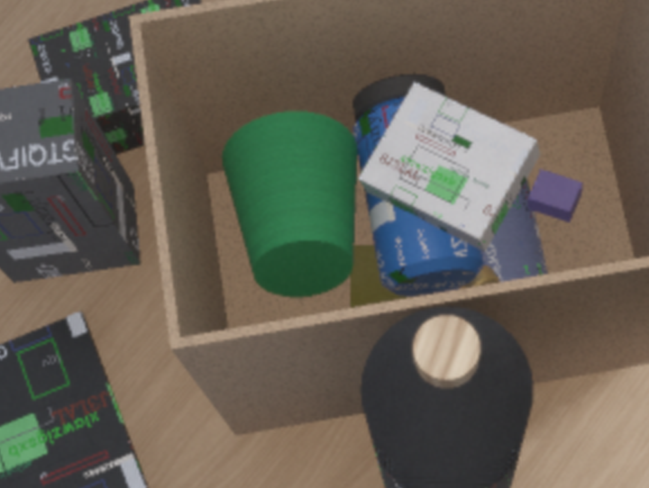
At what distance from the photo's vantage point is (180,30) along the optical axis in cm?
78.3

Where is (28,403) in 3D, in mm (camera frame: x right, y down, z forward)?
(-204, 110, 918)

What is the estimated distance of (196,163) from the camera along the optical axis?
0.919 metres

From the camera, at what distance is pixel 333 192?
77.5 centimetres

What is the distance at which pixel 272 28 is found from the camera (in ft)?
2.610

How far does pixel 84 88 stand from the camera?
937 mm

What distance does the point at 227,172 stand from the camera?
2.647 ft

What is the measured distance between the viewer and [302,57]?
83.3 cm

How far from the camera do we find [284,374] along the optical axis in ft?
2.559
